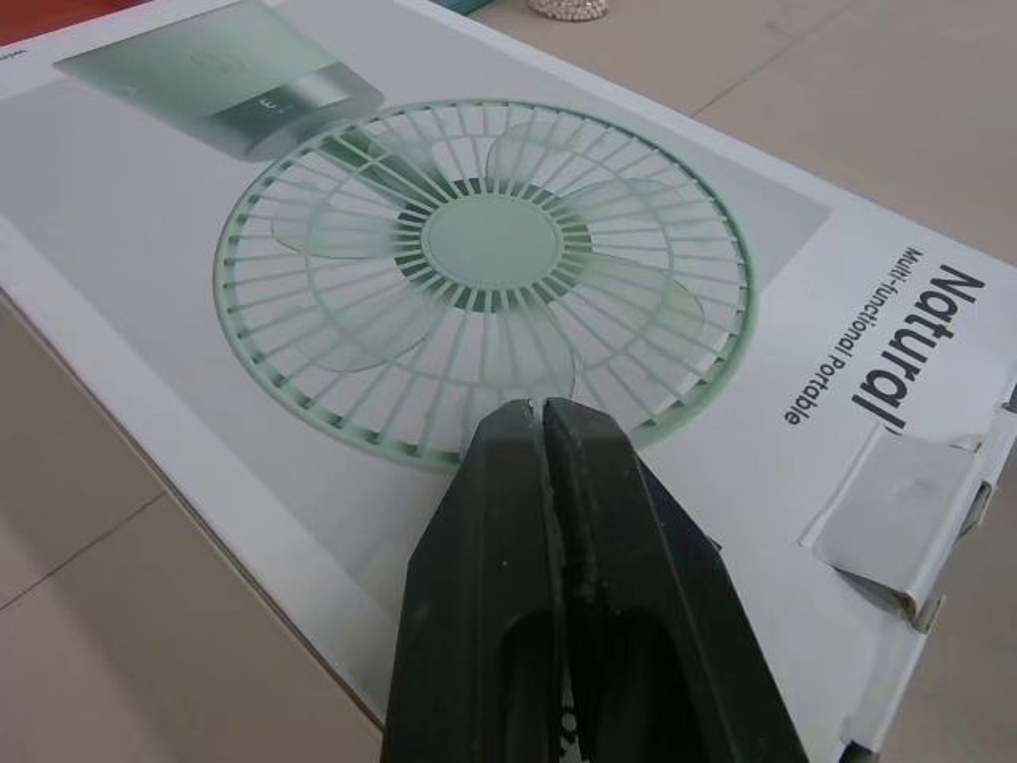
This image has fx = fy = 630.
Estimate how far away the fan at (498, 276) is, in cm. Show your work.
Real size ≈ 10.5 cm
Edges: (218, 310), (743, 248)
Size in pixels = √((743 − 218)² + (310 − 248)²) = 529 px
Distance = focal length × real size / size in pixels = 630 × 10.5 / 529 = 12.5 cm
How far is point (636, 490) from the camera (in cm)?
7.4
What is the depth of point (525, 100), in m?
0.16
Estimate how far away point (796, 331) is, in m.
0.12
